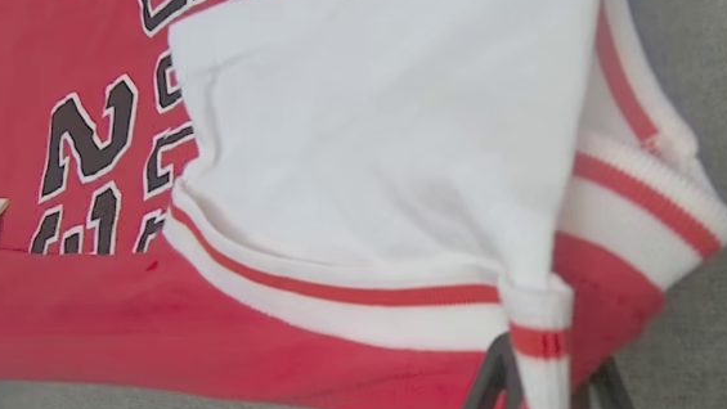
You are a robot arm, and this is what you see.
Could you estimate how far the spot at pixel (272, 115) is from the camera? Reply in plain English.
17.0 cm from the camera.
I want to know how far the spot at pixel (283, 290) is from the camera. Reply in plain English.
Looks like 15.5 cm.
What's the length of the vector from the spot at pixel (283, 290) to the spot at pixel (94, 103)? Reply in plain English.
Estimated: 16.7 cm.
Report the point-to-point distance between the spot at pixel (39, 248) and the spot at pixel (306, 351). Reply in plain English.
It comes to 18.8 cm.
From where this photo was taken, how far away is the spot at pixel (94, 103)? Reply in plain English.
I'd say 28.6 cm.
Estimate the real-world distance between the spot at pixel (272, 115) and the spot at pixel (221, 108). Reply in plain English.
Approximately 2.2 cm.
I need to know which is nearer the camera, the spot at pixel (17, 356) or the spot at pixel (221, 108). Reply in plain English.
The spot at pixel (221, 108) is nearer the lens.
